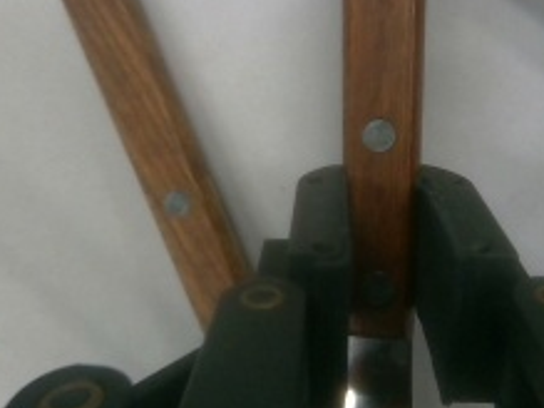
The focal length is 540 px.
Estimate how far from the lens the spot at (x=450, y=215) is. I need it in inches.
2.9 inches.

So how far is the wooden-handled utensil near (x=383, y=23) from the spot at (x=291, y=93) (inches)?
2.0 inches.

Compute the depth of the spot at (x=150, y=138) in camera coordinates. I need it in inches.
4.8 inches.

